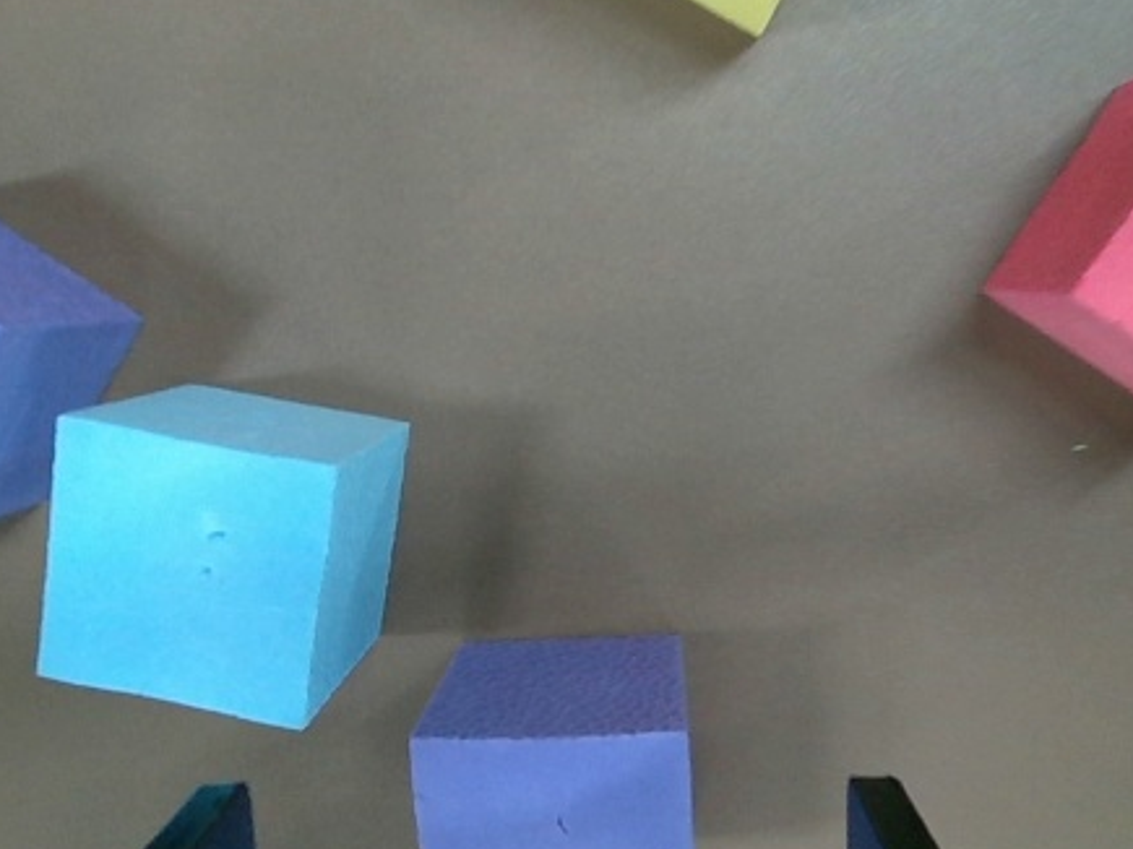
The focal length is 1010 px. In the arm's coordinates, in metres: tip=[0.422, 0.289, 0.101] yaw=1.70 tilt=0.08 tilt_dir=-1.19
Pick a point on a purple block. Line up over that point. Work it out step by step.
Purple block: at (550, 766)
Spot straight below the gripper: (604, 600)
Gap right in the image ≈ -0.006 m
Gap up in the image ≈ -0.016 m
Image right, in the arm's axes = (cos(yaw), sin(yaw)) = (cos(1.70), sin(1.70)) = (-0.129, 0.992)
Image up, in the arm's axes = (-sin(yaw), cos(yaw)) = (-0.992, -0.129)
Move = gap right · image right + gap up · image up = -0.006 · (-0.129, 0.992) + (-0.016) · (-0.992, -0.129) = (0.017, -0.004) m
Goal = tip + move = (0.422, 0.289) + (0.017, -0.004) = (0.439, 0.285) m
Length of the move = √(0.017² + (-0.004)²) = 0.017 m
Lined up already (within 0.02 m)? 0.017 < 0.02, so yes
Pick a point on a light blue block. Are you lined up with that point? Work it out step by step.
Light blue block: at (222, 519)
Spot straight below the gripper: (604, 600)
Gap right in the image ≈ -0.072 m
Gap up in the image ≈ 0.037 m
Image right, in the arm's axes = (cos(yaw), sin(yaw)) = (cos(1.70), sin(1.70)) = (-0.129, 0.992)
Image up, in the arm's axes = (-sin(yaw), cos(yaw)) = (-0.992, -0.129)
Move = gap right · image right + gap up · image up = -0.072 · (-0.129, 0.992) + 0.037 · (-0.992, -0.129) = (-0.027, -0.076) m
Goal = tip + move = (0.422, 0.289) + (-0.027, -0.076) = (0.395, 0.213) m
Length of the move = √((-0.027)² + (-0.076)²) = 0.081 m
Lined up (within 0.02 m)? 0.081 ≥ 0.02, so no
